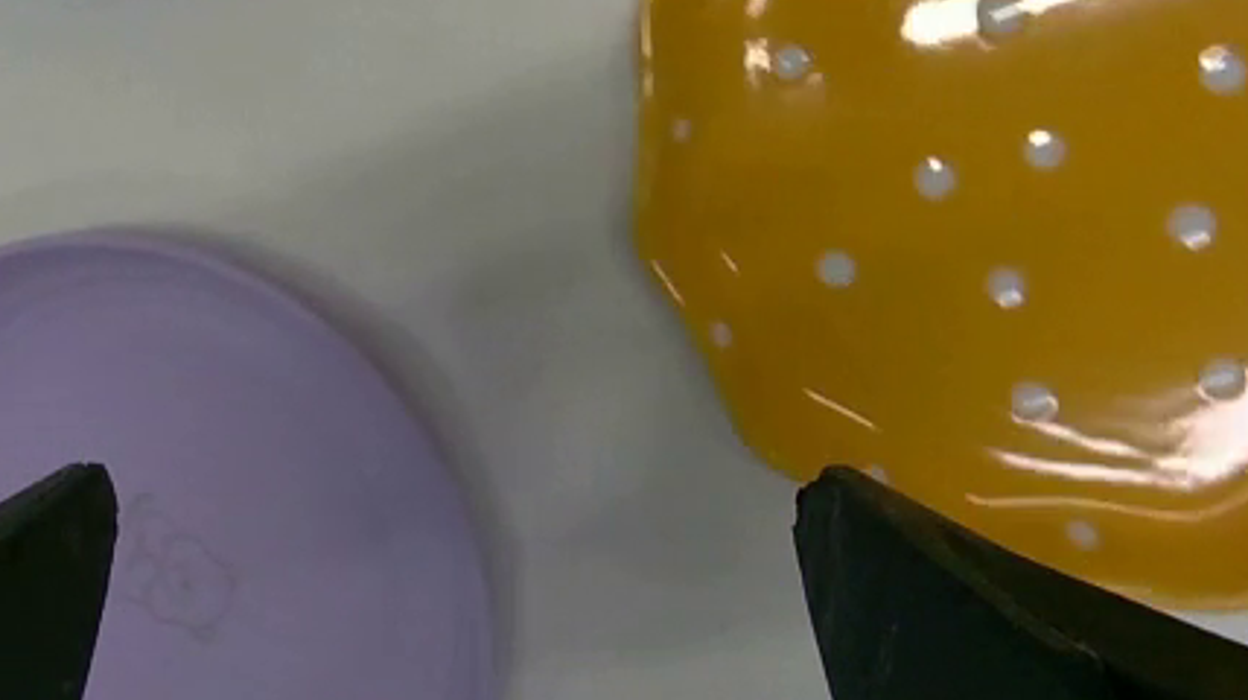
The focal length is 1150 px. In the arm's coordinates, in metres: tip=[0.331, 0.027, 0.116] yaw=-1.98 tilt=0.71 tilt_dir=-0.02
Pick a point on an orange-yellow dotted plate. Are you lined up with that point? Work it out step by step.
Orange-yellow dotted plate: at (1013, 42)
Where the gripper would land if lowered straight down: (629, 305)
Gap right in the image ≈ 0.077 m
Gap up in the image ≈ 0.059 m
Image right, in the arm's axes = (cos(yaw), sin(yaw)) = (cos(-1.98), sin(-1.98)) = (-0.398, -0.917)
Image up, in the arm's axes = (-sin(yaw), cos(yaw)) = (0.917, -0.398)
Move = gap right · image right + gap up · image up = 0.077 · (-0.398, -0.917) + 0.059 · (0.917, -0.398) = (0.023, -0.094) m
Target = tip + move = (0.331, 0.027) + (0.023, -0.094) = (0.354, -0.067) m
Distance to move = √(0.023² + (-0.094)²) = 0.097 m
Lined up (within 0.02 m)? 0.097 ≥ 0.02, so no
